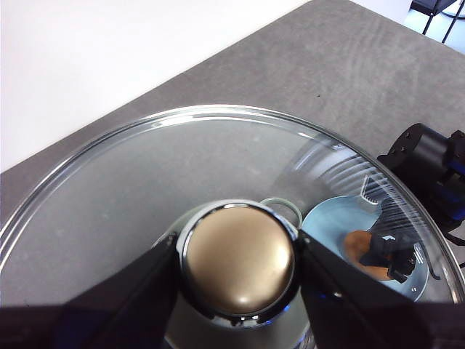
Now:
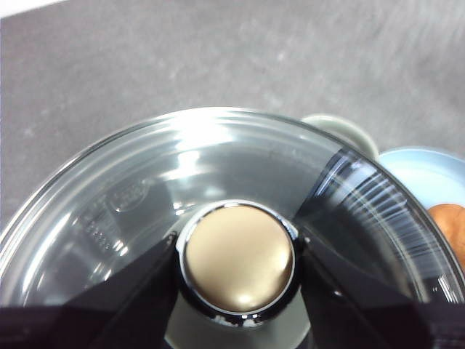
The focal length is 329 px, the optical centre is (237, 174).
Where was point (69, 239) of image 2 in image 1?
hidden
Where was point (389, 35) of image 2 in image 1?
[329, 109]
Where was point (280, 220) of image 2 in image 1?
moved
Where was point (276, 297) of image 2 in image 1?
moved
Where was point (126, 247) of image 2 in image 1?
hidden
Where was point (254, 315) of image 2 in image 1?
moved
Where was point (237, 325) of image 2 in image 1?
moved
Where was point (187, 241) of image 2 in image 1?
moved
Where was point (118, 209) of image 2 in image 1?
hidden
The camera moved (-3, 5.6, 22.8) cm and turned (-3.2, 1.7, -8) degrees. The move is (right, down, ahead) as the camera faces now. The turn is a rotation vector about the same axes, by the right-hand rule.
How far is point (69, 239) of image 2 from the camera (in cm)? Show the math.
Match in image 1: hidden, so can't triangulate
Depth ≈ 18.9 cm
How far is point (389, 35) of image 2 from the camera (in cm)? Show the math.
Match in image 1: (329, 109)
Lens distortion: small
Corrected for the turn = (329, 109) rotated by (3.2, -1.7, 8) degrees = (329, 103)
Disparity in y = 103 - 35 = 68 px
Pixels from centre = 103 - 174 = -71 px
Depth = (focal length × move down - pixels from centre × move ahead) / disparity = (329 × 5.6 - (-71) × 22.8) / 68 = (1842.4 - (-1618.8)) / 68 = 3461.2 / 68 = 50.9 cm
